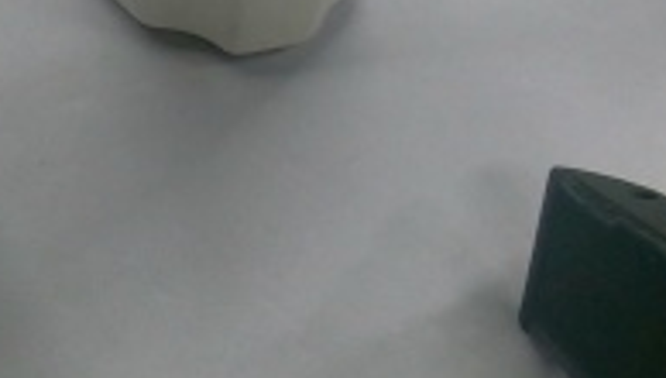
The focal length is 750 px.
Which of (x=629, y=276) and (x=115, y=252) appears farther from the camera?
(x=115, y=252)

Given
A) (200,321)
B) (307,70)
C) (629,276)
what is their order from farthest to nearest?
(307,70)
(200,321)
(629,276)

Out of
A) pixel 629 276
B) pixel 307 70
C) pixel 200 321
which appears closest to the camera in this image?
pixel 629 276

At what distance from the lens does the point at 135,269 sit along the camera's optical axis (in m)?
0.104

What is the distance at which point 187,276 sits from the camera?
0.105 metres

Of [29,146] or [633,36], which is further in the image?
[633,36]

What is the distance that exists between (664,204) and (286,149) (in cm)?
5.2

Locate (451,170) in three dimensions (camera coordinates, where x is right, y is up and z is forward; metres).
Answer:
(0.018, 0.003, 0.122)

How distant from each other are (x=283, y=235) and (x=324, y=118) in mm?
22

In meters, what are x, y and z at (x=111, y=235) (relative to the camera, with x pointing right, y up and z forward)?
(-0.032, -0.007, 0.106)

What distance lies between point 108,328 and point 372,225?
0.042 meters

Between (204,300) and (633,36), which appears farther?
(633,36)

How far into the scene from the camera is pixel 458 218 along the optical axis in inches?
4.66

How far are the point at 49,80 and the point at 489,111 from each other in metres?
0.071

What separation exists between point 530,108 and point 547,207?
0.127 feet

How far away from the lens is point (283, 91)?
12.3cm

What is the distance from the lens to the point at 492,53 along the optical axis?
0.441 ft

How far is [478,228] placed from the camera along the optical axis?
0.118 metres

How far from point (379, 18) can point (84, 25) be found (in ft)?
0.166

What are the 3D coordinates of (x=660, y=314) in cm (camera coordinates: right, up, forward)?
(3.1, -1.2, 7.8)

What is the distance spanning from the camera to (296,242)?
11.1 centimetres

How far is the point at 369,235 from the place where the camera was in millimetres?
114

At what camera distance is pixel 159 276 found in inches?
4.11
